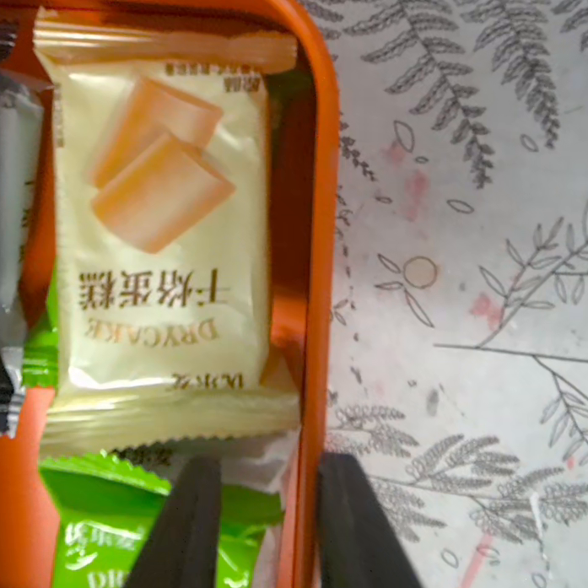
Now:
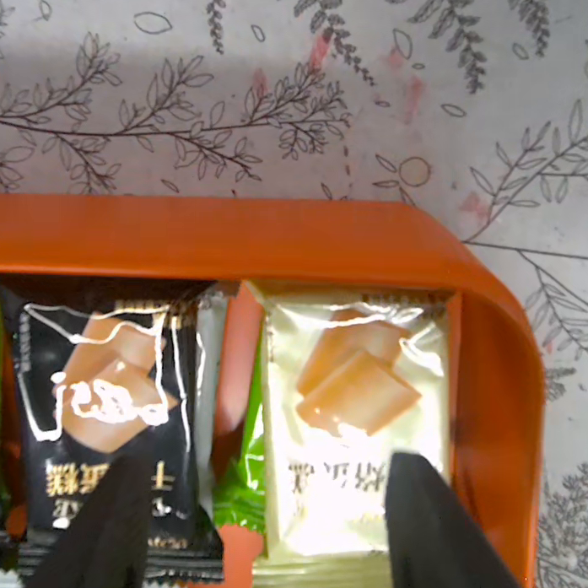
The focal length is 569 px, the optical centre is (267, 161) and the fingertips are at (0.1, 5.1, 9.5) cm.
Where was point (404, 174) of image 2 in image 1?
[408, 274]
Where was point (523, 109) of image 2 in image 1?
[534, 204]
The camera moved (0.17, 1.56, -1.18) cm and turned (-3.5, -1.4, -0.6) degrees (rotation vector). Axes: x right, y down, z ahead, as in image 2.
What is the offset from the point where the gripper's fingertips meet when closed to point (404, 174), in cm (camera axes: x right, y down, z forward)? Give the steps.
Match in image 1: (408, 274)
Lens distortion: small, but non-square pixels can throw off triangulation
Depth ≈ 16.0 cm
Right of the camera = (x - centre x) * depth / focal length = (404 - 267) * 16.0 / 569 = 3.9 cm
Down from the camera = (y - centre y) * depth / focal length = (174 - 161) * 16.0 / 569 = 0.4 cm
Offset = (right, down, depth) - fingertips = (3.9, 0.4, 16.0) - (0.1, 5.1, 9.5) = (3.8, -4.7, 6.5) cm
Between the fingers? no
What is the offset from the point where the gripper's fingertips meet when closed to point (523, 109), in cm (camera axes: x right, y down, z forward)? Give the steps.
Match in image 1: (534, 204)
Lens distortion: small, but non-square pixels can throw off triangulation
Depth ≈ 15.7 cm
Right of the camera = (x - centre x) * depth / focal length = (523 - 267) * 15.7 / 569 = 7.1 cm
Down from the camera = (y - centre y) * depth / focal length = (109 - 161) * 15.7 / 569 = -1.4 cm
Offset = (right, down, depth) - fingertips = (7.1, -1.4, 15.7) - (0.1, 5.1, 9.5) = (7.0, -6.5, 6.2) cm
Between the fingers? no
